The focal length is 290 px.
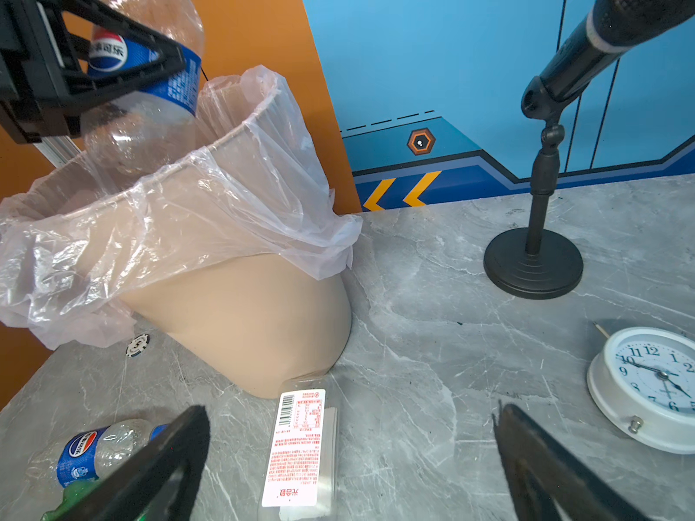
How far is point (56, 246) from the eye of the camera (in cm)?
16.5

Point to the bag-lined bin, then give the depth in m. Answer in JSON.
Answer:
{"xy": [238, 306], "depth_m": 0.254}

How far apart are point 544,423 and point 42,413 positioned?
2.314 ft

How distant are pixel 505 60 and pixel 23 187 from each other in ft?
2.975

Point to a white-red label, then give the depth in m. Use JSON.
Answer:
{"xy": [299, 446], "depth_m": 0.284}

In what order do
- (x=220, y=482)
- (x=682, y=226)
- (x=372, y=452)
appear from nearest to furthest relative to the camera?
(x=372, y=452)
(x=220, y=482)
(x=682, y=226)

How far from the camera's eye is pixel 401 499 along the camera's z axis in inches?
10.77

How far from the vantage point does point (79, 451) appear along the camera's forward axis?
1.112 feet

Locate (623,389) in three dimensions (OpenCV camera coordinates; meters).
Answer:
(0.225, 0.098, 0.237)

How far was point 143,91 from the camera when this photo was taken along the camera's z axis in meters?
0.198

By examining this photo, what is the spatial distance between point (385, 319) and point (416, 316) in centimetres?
4.3

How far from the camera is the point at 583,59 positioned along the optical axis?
19.7 cm

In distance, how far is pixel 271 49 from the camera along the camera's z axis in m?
0.442

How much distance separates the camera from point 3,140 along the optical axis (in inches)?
22.45

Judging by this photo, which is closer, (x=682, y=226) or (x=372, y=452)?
(x=372, y=452)

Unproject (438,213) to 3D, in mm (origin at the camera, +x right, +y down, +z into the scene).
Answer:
(165, -81, 525)

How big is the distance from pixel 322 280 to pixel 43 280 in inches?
8.10

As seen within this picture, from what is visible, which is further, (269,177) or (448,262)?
(448,262)

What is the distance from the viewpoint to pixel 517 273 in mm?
374
